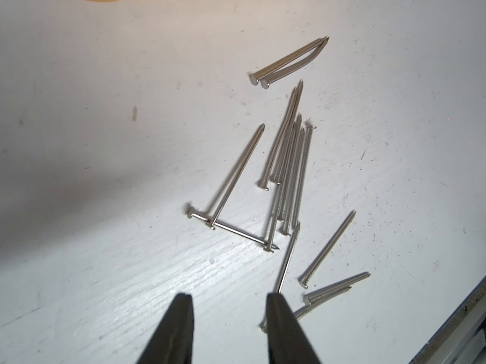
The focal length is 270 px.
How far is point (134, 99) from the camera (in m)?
0.150
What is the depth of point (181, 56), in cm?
16.2
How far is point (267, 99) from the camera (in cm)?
18.9
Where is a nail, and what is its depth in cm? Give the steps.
Pixel: (305, 276)
Edge pixels: (301, 284), (348, 214)
Size in the image = √((348 - 301)² + (284 - 214)²) = 84 px
Physical size ≈ 6.7 cm
Depth = focal length × physical size / size in the image = 270 × 6.7 / 84 = 21.5 cm
